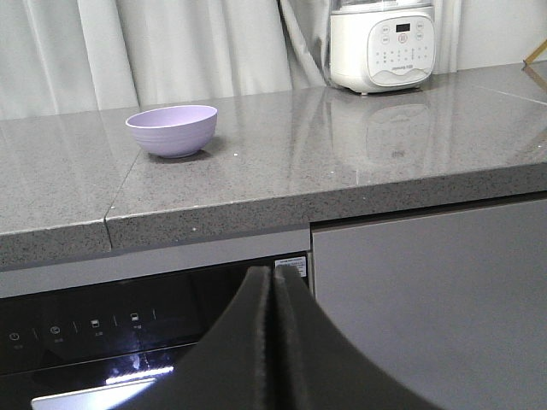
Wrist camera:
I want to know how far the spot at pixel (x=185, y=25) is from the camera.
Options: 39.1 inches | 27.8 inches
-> 39.1 inches
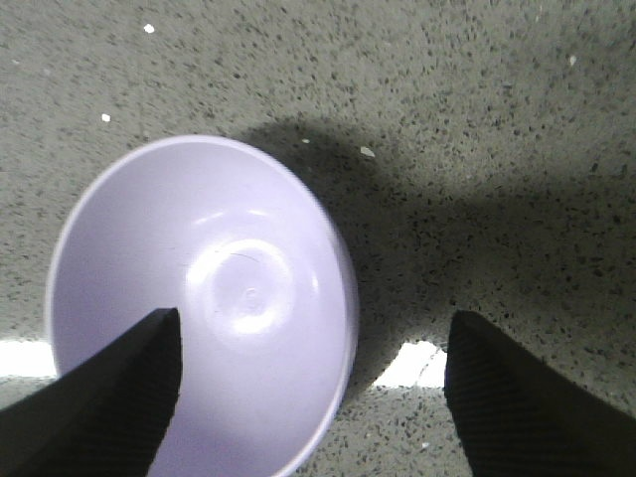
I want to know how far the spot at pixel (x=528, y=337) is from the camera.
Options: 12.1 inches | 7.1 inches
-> 7.1 inches
